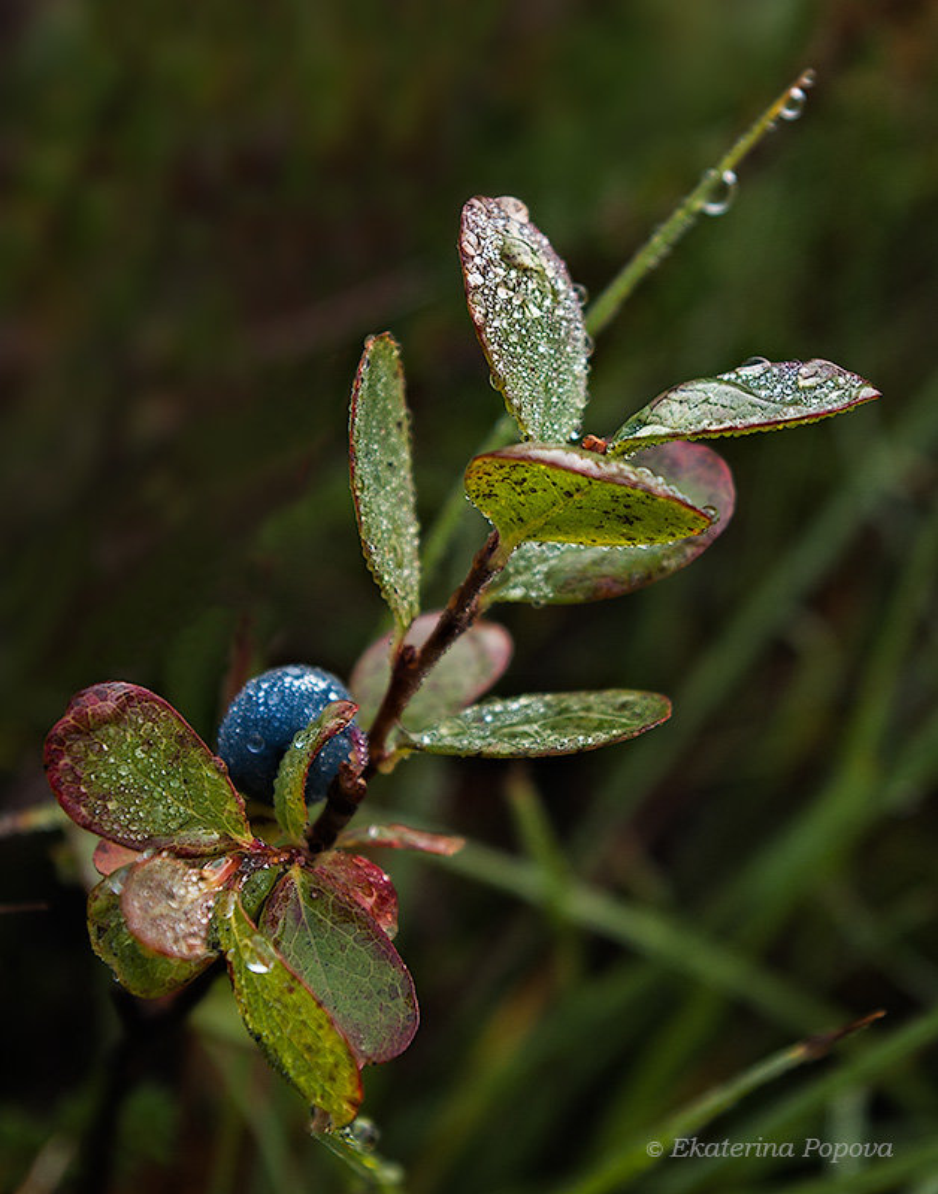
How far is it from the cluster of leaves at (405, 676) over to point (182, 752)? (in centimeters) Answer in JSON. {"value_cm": 1.2}
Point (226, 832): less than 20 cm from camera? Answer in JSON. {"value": true}
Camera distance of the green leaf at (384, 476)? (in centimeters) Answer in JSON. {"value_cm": 9.6}
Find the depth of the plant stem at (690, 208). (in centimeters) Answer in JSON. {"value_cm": 11.8}
